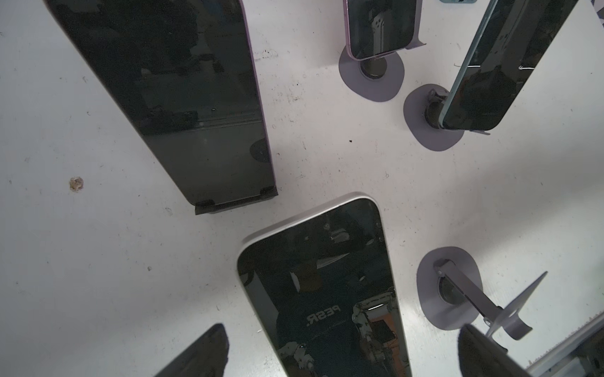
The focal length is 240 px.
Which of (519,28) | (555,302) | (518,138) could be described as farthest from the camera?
(518,138)

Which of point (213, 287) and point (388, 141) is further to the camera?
point (388, 141)

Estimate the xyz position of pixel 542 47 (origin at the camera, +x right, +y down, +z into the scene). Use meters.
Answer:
(0.207, -0.115, 0.183)

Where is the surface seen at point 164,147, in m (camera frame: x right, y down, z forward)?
(-0.085, -0.023, 0.169)

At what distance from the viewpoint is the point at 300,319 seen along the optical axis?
0.122 meters

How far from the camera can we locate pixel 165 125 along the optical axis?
15.7 cm

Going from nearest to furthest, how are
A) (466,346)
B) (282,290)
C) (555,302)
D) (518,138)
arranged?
(466,346) < (282,290) < (555,302) < (518,138)

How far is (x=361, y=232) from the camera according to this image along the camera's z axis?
0.118 m

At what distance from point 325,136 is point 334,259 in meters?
0.181

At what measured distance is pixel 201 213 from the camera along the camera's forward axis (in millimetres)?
246

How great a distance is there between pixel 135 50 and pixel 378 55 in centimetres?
20.1

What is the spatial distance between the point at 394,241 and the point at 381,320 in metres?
0.130

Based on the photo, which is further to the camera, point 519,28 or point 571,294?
point 571,294

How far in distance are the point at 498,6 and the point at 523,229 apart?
0.244 m

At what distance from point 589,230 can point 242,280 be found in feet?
1.493

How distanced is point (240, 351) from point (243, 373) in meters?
0.017

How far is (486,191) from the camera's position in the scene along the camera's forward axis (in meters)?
0.273

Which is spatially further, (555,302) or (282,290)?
(555,302)

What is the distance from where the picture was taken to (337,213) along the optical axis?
0.112 m

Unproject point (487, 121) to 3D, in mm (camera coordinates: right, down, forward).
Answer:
(199, -68, 232)

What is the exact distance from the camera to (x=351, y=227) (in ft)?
0.380

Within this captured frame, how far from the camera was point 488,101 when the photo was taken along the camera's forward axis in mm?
216

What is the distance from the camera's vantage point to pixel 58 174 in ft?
0.812
